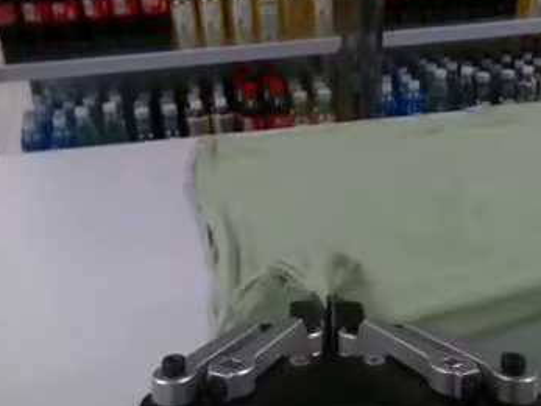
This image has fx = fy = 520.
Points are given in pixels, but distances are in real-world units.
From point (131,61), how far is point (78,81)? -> 0.36 meters
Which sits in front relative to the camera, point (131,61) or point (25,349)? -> Point (25,349)
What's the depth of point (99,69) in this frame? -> 1.31 meters
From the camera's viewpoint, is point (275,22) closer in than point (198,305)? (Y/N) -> N
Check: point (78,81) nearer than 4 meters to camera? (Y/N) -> Y
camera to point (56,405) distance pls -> 0.29 meters
